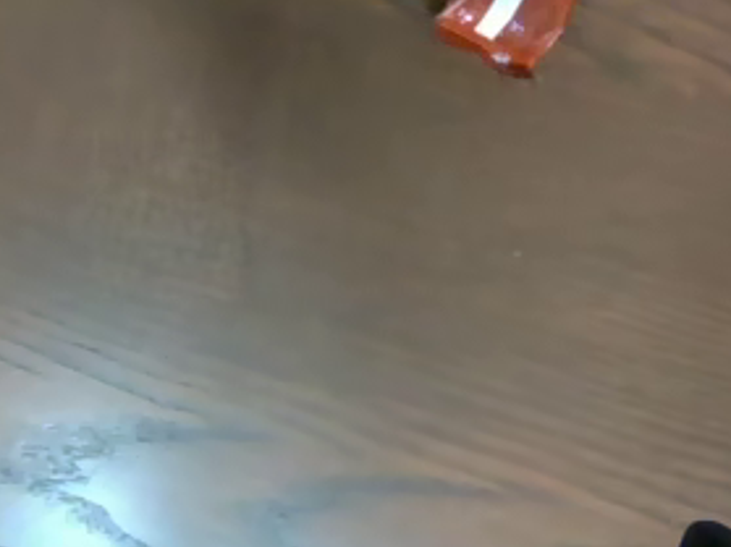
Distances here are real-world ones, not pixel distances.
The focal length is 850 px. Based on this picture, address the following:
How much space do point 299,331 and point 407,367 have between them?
4.8cm

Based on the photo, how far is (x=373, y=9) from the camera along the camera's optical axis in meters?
0.35

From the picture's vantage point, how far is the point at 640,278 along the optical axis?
379 millimetres

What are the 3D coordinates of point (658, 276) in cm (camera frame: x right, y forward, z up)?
(12.3, 38.1, -0.1)

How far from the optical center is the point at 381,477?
1.183ft

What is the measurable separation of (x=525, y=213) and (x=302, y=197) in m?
0.09

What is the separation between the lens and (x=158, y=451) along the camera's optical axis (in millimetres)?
343

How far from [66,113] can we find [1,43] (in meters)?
0.04

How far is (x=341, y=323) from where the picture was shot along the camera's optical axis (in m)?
0.36

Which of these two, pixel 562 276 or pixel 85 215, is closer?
pixel 85 215

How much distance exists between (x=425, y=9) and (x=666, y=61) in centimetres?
10.6

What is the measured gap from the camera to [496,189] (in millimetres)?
366

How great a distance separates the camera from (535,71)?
14.49 inches

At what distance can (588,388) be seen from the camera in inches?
14.82

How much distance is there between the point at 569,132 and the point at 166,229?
0.17 m

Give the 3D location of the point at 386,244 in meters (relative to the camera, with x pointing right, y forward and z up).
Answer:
(0.008, 0.358, 0.012)

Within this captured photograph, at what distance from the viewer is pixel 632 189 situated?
1.239 feet

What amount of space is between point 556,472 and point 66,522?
207 millimetres

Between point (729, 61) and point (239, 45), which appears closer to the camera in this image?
point (239, 45)

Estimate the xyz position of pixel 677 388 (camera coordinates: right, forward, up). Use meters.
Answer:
(0.132, 0.384, -0.049)

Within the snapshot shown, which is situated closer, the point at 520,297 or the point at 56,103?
the point at 56,103
